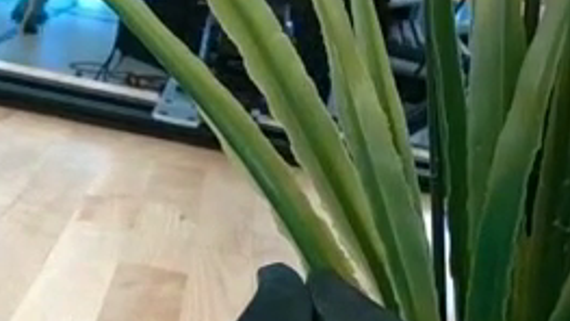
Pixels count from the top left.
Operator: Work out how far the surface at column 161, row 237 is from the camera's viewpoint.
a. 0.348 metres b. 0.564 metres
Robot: b. 0.564 metres
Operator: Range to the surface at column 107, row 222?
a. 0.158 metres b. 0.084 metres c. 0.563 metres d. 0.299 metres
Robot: c. 0.563 metres
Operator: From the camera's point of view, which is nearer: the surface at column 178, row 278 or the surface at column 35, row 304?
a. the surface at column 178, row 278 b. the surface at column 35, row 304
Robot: b. the surface at column 35, row 304
